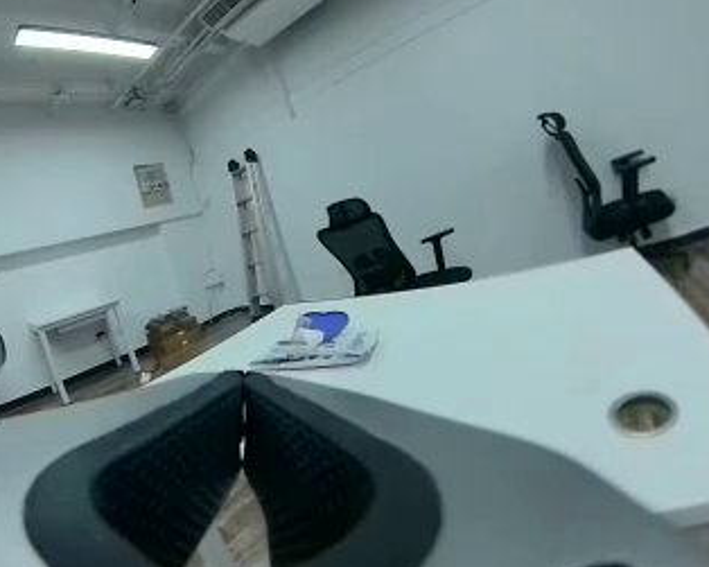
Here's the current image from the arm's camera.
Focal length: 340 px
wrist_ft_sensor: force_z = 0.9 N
> Give me the depth of the surface at column 57, row 213.
2.48 meters, roughly.
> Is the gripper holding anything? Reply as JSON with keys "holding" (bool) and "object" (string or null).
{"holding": false, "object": null}
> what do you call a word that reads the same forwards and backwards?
It's called a palindrome.
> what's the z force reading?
0.9 N
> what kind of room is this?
White-walled office or workroom
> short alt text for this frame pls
Gripper facing a desk with a plastic packet, office chairs behind
> Estimate how far from the lens the pack seen at column 312, row 339 is.
It's roughly 0.58 meters from the lens.
